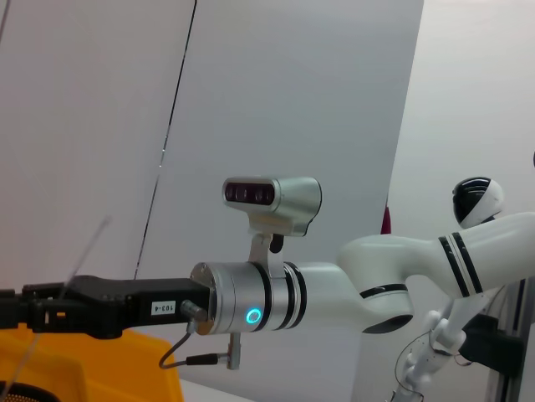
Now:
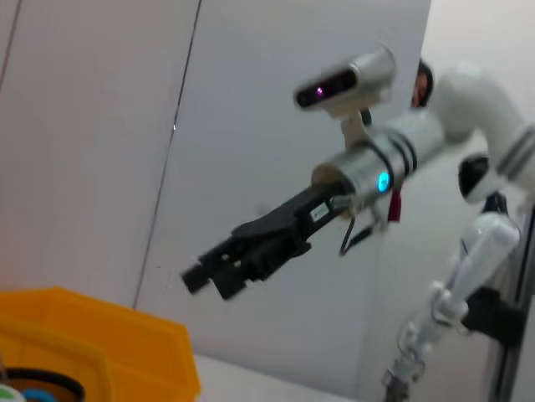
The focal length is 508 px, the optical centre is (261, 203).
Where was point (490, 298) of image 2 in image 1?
[488, 325]
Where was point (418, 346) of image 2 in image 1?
[416, 377]
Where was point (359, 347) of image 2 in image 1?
[353, 373]
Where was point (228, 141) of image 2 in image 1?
[220, 162]
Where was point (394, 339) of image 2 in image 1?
[391, 371]
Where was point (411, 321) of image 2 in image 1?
[409, 352]
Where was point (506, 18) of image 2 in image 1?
[496, 50]
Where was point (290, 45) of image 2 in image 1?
[282, 68]
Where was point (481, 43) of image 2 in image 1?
[472, 75]
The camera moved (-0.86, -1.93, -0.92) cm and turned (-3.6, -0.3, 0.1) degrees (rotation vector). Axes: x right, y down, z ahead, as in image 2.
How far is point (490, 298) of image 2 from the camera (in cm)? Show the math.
Match in image 1: (488, 325)
Lens distortion: small
With the camera's turn undone = (488, 325) rotated by (3.6, 0.3, -0.1) degrees = (488, 292)
Parallax in y = 292 - 298 = -6 px, too small to triangulate
Depth by eye ≈ 196.8 cm
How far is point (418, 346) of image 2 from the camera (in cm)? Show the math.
Match in image 1: (416, 377)
Lens distortion: small
With the camera's turn undone = (416, 377) rotated by (3.6, 0.3, -0.1) degrees = (416, 342)
Parallax in y = 342 - 346 = -4 px, too small to triangulate
Depth by eye ≈ 186.4 cm
